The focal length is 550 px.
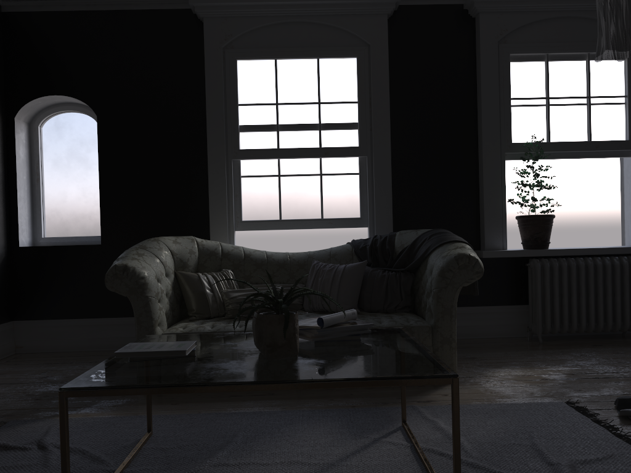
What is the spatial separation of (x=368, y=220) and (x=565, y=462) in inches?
132

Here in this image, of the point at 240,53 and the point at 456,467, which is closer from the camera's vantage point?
the point at 456,467

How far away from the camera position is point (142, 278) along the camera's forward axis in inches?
157

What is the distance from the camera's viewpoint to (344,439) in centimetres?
290

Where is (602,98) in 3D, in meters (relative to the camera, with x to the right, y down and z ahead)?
(2.95, -1.53, 5.61)

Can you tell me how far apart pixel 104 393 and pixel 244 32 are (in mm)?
4412

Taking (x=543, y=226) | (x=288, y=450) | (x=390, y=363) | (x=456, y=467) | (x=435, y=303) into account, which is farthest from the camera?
(x=543, y=226)

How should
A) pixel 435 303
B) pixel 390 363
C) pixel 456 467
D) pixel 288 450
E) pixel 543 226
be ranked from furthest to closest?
pixel 543 226, pixel 435 303, pixel 288 450, pixel 390 363, pixel 456 467

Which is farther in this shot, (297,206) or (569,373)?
(297,206)

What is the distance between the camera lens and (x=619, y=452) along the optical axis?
263cm

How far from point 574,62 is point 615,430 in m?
4.07

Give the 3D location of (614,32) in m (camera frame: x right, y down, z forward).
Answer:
(1.32, -0.94, 2.40)

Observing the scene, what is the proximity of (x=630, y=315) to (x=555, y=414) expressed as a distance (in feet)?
9.31

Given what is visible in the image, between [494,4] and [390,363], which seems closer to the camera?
[390,363]

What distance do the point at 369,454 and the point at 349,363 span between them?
2.41 feet

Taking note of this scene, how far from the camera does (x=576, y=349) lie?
196 inches

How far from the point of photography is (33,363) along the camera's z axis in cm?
506

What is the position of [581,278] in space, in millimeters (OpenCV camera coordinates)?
(2596, 305, 5335)

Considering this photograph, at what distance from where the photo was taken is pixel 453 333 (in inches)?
157

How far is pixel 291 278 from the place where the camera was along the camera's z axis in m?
4.93

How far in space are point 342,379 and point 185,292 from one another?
2.78m

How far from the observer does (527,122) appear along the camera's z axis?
220 inches

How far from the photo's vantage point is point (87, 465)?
8.68ft
